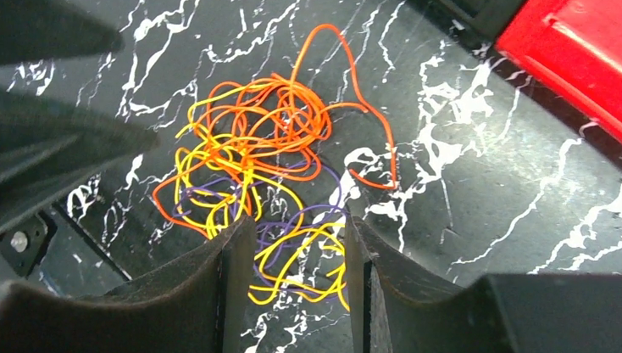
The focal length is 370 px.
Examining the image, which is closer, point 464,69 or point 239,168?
point 464,69

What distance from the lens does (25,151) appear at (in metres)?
0.144

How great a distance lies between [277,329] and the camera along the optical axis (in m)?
0.274

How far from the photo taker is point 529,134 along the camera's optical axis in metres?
0.213

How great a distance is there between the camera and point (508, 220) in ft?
0.715

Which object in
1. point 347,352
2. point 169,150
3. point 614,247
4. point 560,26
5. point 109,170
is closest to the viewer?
point 560,26

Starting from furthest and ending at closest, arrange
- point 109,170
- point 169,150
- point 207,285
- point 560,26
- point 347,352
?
point 109,170 → point 169,150 → point 347,352 → point 560,26 → point 207,285

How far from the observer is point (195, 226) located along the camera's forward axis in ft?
0.954

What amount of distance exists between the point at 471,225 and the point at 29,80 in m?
0.420

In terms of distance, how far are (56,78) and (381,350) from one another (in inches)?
15.71

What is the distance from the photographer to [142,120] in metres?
0.313

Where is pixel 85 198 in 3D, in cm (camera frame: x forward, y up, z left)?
(34.0, -2.0, 20.9)

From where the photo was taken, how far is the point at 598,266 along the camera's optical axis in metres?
0.202

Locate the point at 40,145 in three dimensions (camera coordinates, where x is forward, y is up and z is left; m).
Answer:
(0.146, 0.012, 0.107)

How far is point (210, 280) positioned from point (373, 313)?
0.037m

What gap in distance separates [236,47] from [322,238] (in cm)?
15.7

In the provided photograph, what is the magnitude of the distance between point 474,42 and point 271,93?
0.138 meters

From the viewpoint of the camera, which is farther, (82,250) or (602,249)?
(82,250)

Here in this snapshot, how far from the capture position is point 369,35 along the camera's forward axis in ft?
0.801

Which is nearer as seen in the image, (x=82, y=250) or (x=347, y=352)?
(x=347, y=352)

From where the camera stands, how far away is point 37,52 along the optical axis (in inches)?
7.54

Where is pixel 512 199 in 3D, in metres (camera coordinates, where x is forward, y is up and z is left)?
(0.217, -0.014, -0.121)

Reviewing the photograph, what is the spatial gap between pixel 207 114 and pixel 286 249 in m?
0.121
